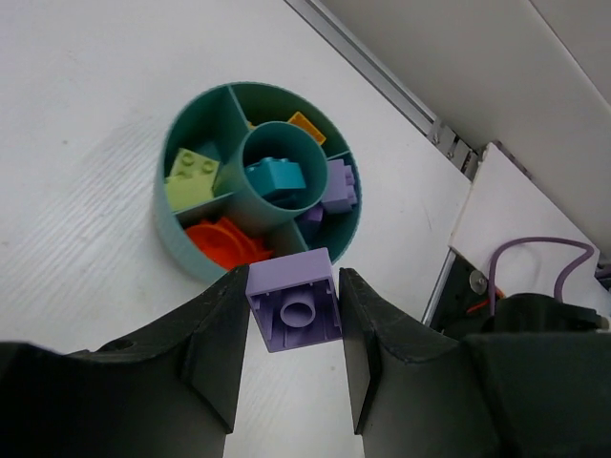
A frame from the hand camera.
Question: How far is the surface at (441, 227) located from the surface at (163, 250) in centimetres? Leave out the unit.
Answer: 32.3

Question: Of the surface at (49, 132) and the surface at (195, 49), which is a longer way from the camera?
Answer: surface at (195, 49)

Question: Give the depth of the surface at (87, 143) relative to the camera. I need it in centimetres. Leave out the unit.
Answer: 29.9

